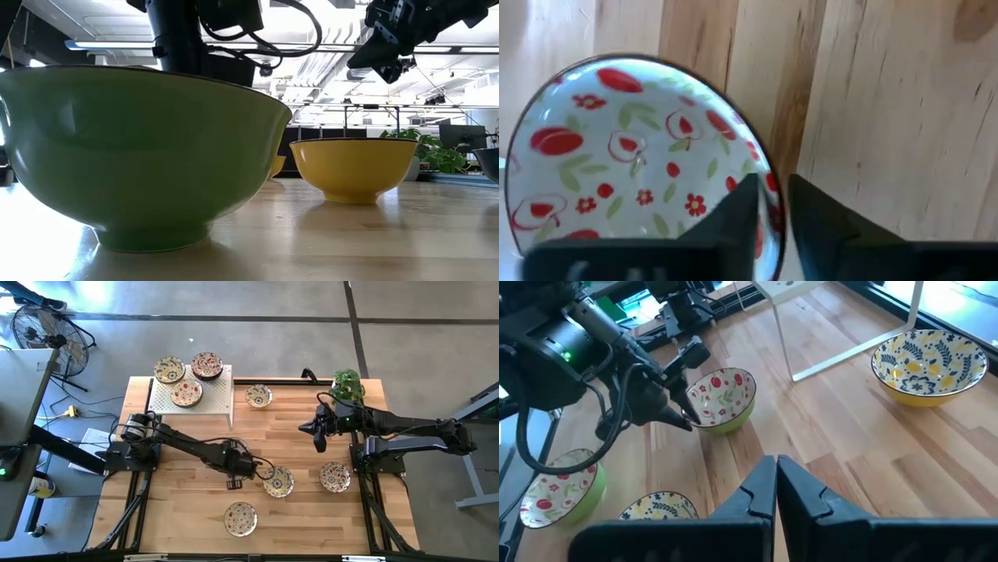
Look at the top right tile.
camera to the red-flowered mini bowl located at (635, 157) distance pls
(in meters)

0.135 meters

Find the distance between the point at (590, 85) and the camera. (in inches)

4.4 inches

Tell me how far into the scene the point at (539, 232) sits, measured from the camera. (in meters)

0.118 meters

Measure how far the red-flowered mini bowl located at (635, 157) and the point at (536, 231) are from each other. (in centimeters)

5.3 centimeters

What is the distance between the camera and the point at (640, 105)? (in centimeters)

12.0 centimeters

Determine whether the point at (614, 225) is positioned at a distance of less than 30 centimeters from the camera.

yep

